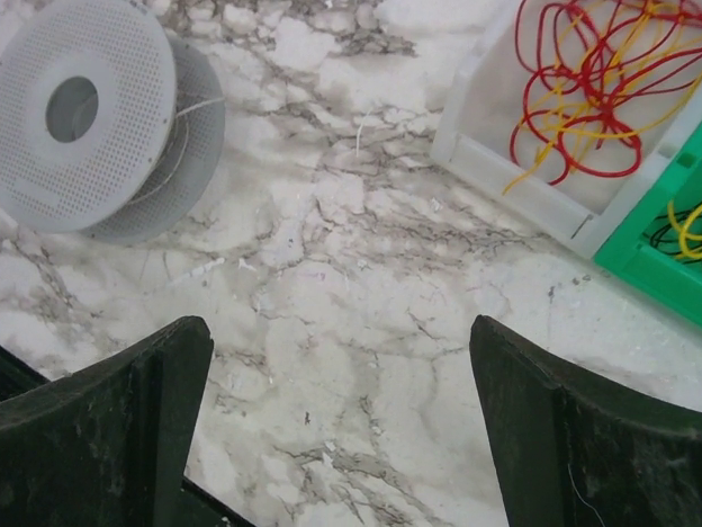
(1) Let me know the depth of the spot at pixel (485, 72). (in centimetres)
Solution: Roughly 28.6 cm.
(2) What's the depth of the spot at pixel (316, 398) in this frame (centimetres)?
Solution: Roughly 36.4 cm.
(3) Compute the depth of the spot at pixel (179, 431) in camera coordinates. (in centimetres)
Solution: Roughly 12.4 cm.
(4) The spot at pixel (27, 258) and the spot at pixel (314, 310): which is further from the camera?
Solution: The spot at pixel (27, 258).
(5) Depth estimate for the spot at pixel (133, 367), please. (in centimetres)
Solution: Roughly 10.1 cm.
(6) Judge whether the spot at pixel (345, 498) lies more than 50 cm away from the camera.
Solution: No.
